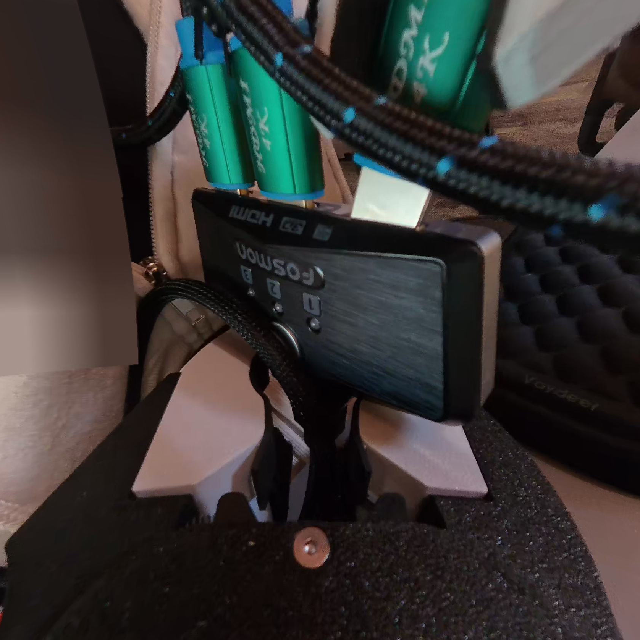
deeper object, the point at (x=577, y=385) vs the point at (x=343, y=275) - The point at (x=577, y=385)
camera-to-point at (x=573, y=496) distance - 4.4 inches
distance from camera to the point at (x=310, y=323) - 3.1 inches
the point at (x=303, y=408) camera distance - 3.3 inches
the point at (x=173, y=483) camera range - 2.4 inches
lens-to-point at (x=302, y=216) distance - 2.8 inches
